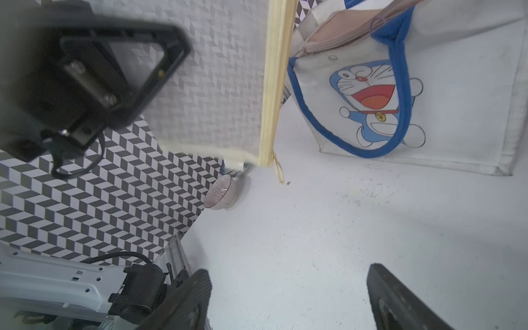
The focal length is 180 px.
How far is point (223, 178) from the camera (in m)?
0.569
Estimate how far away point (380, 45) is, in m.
0.188
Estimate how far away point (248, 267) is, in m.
0.382
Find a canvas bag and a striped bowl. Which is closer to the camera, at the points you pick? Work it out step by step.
Canvas bag: at (407, 84), depth ~ 19.3 cm
Striped bowl: at (220, 197), depth ~ 54.8 cm
Comparison: 19.3 < 54.8
Closer: canvas bag
